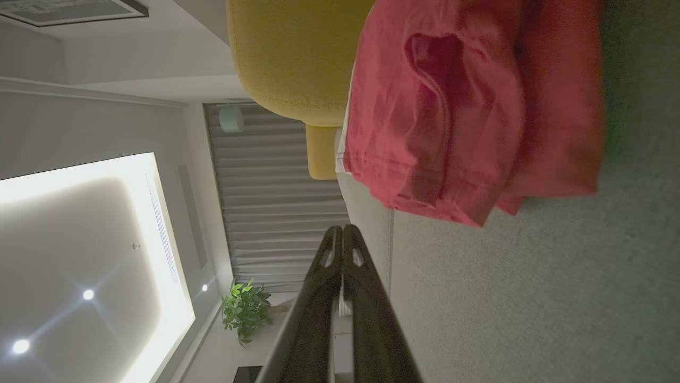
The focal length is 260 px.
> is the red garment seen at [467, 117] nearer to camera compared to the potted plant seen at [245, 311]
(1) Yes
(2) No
1
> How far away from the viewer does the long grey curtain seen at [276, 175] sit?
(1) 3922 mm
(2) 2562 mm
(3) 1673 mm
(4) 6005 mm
1
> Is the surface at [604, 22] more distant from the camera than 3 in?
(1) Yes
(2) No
1
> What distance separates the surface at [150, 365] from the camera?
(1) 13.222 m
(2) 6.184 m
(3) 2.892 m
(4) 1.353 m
3
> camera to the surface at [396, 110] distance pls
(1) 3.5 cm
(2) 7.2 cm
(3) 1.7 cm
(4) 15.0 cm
4
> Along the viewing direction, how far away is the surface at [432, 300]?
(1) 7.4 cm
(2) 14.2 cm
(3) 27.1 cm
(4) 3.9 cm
3
